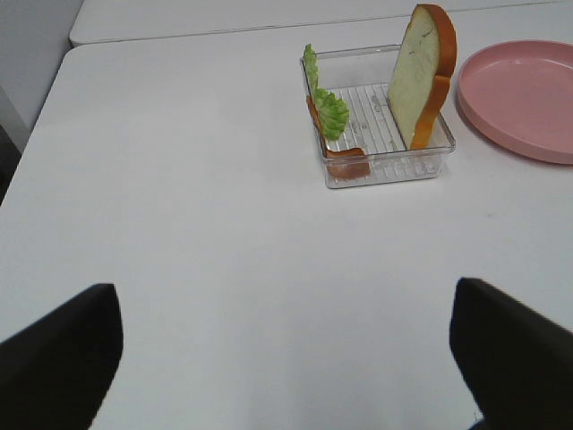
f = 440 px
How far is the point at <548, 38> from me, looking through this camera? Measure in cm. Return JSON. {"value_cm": 63.6}
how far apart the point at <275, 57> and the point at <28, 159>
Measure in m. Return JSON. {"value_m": 0.343}
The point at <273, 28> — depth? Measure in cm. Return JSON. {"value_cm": 68.6}
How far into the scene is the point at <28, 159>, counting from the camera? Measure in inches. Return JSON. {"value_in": 20.4}
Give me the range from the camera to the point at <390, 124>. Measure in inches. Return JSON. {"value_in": 20.9}
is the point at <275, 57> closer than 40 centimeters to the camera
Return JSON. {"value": false}
